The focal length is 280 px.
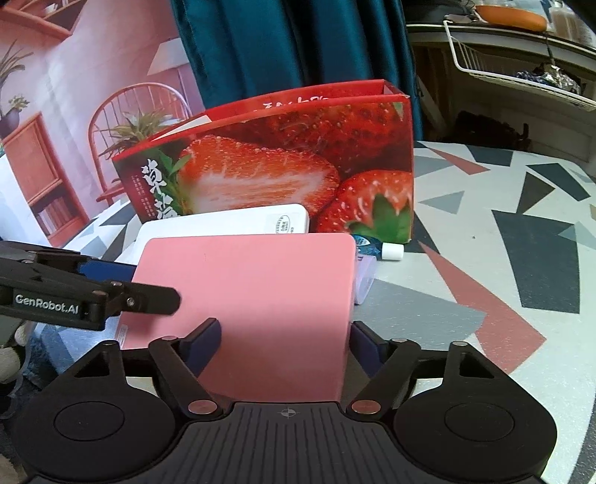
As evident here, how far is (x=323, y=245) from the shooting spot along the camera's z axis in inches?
5.94

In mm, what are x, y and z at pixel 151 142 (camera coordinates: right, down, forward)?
(-130, -114, 231)

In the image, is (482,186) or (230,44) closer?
(482,186)

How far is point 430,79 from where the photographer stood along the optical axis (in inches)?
25.98

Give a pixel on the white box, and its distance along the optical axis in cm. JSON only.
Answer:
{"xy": [224, 225], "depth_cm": 22.6}

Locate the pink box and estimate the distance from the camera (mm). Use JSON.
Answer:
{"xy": [253, 298], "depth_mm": 147}

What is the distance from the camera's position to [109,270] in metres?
0.198

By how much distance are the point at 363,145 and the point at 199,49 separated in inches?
20.06

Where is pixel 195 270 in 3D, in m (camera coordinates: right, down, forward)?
(-0.056, 0.006, 0.167)

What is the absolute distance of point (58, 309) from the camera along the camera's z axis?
0.097m

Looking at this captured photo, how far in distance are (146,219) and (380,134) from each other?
26.0cm

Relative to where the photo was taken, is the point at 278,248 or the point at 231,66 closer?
the point at 278,248

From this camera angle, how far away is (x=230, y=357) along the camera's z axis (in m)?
0.135

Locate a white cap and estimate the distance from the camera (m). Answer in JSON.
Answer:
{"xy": [391, 251], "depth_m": 0.215}

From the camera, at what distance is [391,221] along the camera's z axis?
8.92 inches

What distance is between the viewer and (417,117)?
0.499 meters

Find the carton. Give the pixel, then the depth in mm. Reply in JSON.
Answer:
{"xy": [283, 168], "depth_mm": 222}

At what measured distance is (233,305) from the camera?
148mm

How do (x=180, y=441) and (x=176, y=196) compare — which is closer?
(x=180, y=441)

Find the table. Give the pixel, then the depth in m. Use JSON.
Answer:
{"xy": [503, 261], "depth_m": 0.180}

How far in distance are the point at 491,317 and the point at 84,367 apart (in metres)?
0.219

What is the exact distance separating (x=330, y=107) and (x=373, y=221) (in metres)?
0.103
